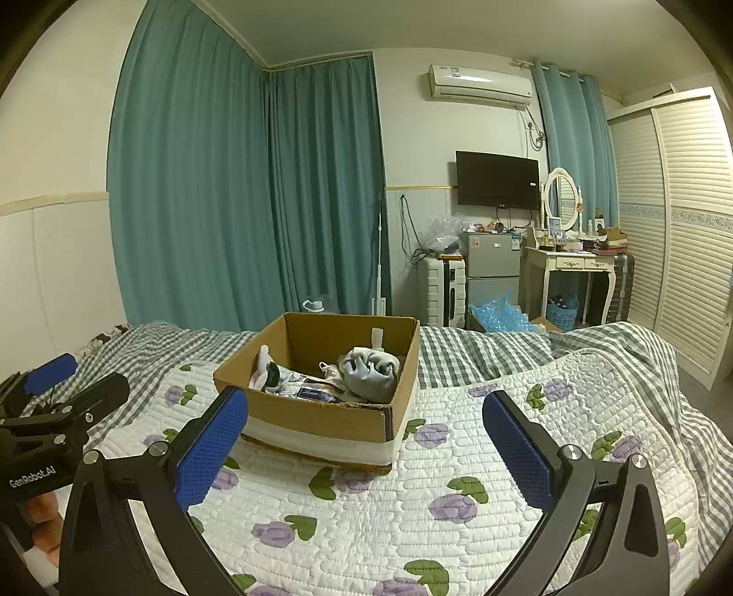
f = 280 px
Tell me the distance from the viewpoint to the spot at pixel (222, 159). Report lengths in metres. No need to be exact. approximately 1.32 metres
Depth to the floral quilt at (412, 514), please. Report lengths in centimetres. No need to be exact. approximately 22 centimetres
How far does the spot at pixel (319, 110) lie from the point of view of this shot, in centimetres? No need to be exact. approximately 184 centimetres
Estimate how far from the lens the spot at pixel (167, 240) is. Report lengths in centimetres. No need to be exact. approximately 97 centimetres
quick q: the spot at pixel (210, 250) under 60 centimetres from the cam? nope
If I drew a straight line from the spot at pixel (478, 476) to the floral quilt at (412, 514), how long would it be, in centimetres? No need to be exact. approximately 8 centimetres
